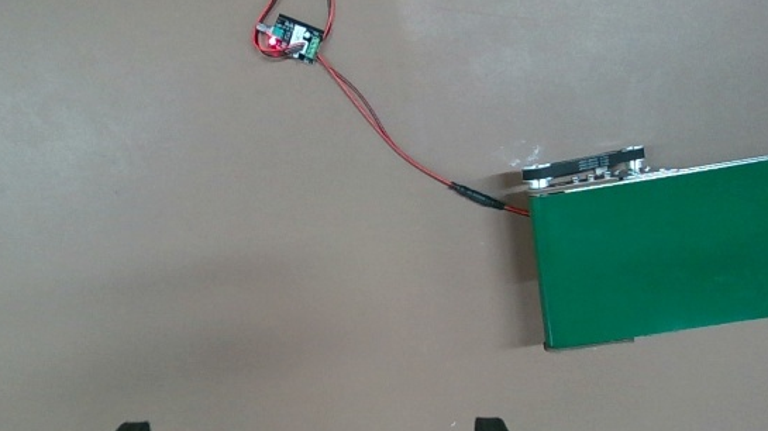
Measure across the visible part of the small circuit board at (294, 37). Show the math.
Physical span ≈ 5.1 cm
Opposite edges: (272, 28), (318, 48)
Span in pixels = √((318 - 272)² + (48 - 28)²) = 50 px
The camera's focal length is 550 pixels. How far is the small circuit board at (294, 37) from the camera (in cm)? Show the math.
Depth = focal length · physical span / span in pixels = 550 · 5.1 / 50 = 56.1 cm
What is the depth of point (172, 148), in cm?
57.7
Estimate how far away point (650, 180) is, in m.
0.490
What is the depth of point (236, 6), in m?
0.552
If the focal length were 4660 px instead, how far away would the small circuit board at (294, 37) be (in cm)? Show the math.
Depth = focal length · physical span / span in pixels = 4660 · 5.1 / 50 = 475.3 cm
